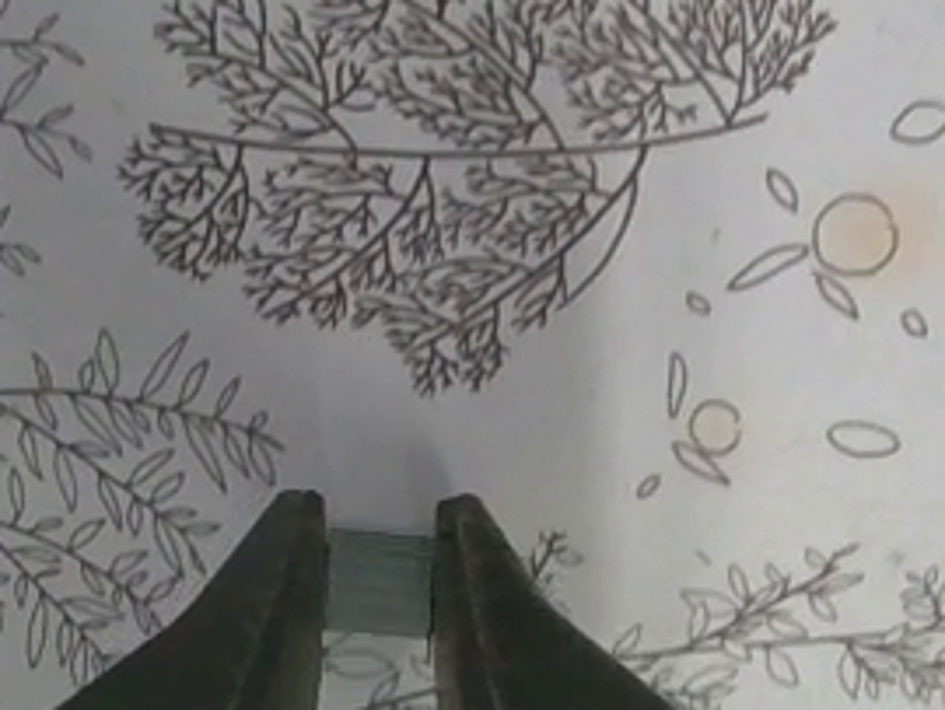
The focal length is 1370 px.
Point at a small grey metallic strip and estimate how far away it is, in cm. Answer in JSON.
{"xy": [379, 578], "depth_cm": 15.1}
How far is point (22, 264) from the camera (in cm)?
14.7
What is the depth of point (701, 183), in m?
0.145
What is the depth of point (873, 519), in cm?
15.0
